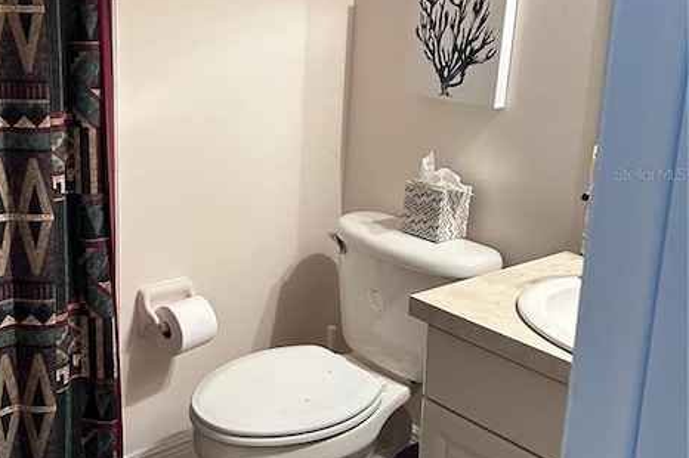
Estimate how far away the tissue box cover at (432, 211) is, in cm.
221.9
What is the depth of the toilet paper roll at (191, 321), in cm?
224.8
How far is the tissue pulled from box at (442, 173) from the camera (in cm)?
225.0
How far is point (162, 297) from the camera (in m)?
2.293
